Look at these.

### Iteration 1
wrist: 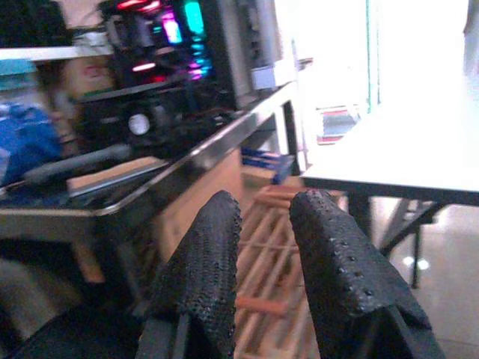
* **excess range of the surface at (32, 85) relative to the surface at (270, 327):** 39.8 centimetres
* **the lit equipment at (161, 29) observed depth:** 106.7 centimetres
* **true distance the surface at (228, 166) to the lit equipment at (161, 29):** 57.8 centimetres

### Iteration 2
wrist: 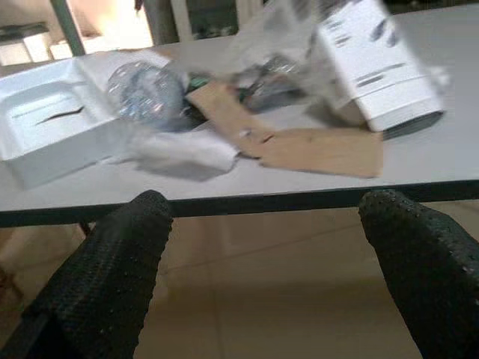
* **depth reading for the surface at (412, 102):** 23.7 centimetres
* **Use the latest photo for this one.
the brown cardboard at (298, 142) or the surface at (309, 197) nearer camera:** the surface at (309, 197)

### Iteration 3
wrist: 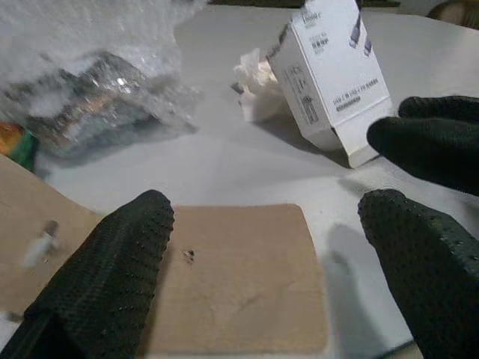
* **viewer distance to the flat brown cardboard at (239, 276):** 12.2 centimetres
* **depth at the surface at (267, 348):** 10.6 centimetres

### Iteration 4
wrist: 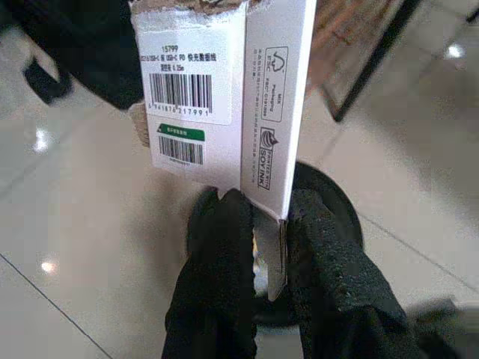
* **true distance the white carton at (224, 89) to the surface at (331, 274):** 6.2 centimetres
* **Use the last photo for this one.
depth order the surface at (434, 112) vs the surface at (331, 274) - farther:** the surface at (434, 112)
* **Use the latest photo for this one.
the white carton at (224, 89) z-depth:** 9.5 centimetres
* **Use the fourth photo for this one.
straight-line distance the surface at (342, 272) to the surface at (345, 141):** 72.0 centimetres
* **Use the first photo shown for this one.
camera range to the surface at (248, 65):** 101.9 centimetres
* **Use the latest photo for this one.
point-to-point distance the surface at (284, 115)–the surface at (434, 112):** 89.3 centimetres
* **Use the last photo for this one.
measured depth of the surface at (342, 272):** 6.2 centimetres
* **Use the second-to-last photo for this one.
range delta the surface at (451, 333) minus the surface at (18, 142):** -8.1 centimetres
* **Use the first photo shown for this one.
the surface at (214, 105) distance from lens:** 95.6 centimetres
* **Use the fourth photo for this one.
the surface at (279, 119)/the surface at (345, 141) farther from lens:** the surface at (345, 141)
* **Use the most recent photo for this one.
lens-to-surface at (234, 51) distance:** 8.8 centimetres
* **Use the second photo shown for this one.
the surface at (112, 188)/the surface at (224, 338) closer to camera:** the surface at (112, 188)
